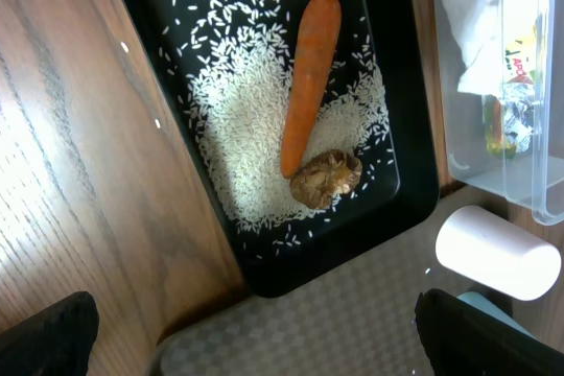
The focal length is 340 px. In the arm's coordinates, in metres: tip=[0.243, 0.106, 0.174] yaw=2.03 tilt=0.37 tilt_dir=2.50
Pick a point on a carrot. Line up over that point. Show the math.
Carrot: at (322, 17)
Spot straight below the gripper: (179, 166)
Gap right in the picture: about 0.099 m
Gap up in the picture: about 0.106 m
Picture right, in the arm's axes = (cos(yaw), sin(yaw)) = (cos(2.03), sin(2.03)) = (-0.443, 0.896)
Picture up, in the arm's axes = (-sin(yaw), cos(yaw)) = (-0.896, -0.443)
Move = gap right * picture right + gap up * picture up = 0.099 * (-0.443, 0.896) + 0.106 * (-0.896, -0.443) = (-0.139, 0.042) m
Target = tip + move = (0.243, 0.106) + (-0.139, 0.042) = (0.104, 0.148) m
Distance to move = sqrt((-0.139)^2 + 0.042^2) = 0.145 m
Lined up already (within 0.02 m)? 0.145 >= 0.02, so no
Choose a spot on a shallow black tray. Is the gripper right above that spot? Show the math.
Shallow black tray: at (389, 208)
Spot straight below the gripper: (179, 166)
Gap right in the picture: about 0.195 m
Gap up in the picture: about -0.053 m
Picture right, in the arm's axes = (cos(yaw), sin(yaw)) = (cos(2.03), sin(2.03)) = (-0.443, 0.896)
Picture up, in the arm's axes = (-sin(yaw), cos(yaw)) = (-0.896, -0.443)
Move = gap right * picture right + gap up * picture up = 0.195 * (-0.443, 0.896) + (-0.053) * (-0.896, -0.443) = (-0.039, 0.198) m
Target = tip + move = (0.243, 0.106) + (-0.039, 0.198) = (0.204, 0.304) m
Distance to move = sqrt((-0.039)^2 + 0.198^2) = 0.202 m
Lined up (within 0.02 m)? 0.202 >= 0.02, so no
